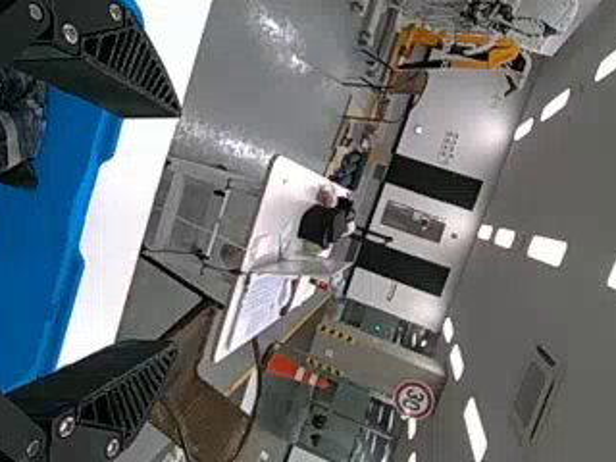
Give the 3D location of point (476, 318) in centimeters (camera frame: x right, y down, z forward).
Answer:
(280.6, 146.1, 679.0)

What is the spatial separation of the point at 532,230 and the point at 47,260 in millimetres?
6125

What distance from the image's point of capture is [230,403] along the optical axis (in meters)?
1.874

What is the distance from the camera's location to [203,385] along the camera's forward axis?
1892mm

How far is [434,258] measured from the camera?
888.6 cm

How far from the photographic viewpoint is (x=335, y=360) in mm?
7562

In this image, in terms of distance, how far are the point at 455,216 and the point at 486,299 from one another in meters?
2.652

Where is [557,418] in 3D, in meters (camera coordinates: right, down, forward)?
(2.030, 1.533, 3.269)

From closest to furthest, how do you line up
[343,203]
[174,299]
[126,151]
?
[126,151]
[343,203]
[174,299]

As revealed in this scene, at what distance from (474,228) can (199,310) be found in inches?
320.53

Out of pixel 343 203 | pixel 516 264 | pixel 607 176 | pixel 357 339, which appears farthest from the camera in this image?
pixel 357 339

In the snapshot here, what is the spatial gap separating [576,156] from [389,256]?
4.651 m

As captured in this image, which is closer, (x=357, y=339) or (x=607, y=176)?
(x=607, y=176)

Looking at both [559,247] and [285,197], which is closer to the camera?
[285,197]

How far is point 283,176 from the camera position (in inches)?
47.11

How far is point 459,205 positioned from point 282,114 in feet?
21.938

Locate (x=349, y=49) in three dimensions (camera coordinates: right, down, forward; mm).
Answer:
(405, -1773, 4020)

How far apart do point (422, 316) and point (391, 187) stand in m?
2.887

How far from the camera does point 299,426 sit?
913.9 cm

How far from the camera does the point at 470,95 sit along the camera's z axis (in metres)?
8.676

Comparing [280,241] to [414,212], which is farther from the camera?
[414,212]

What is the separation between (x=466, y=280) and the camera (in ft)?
27.945

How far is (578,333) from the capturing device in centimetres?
339.8
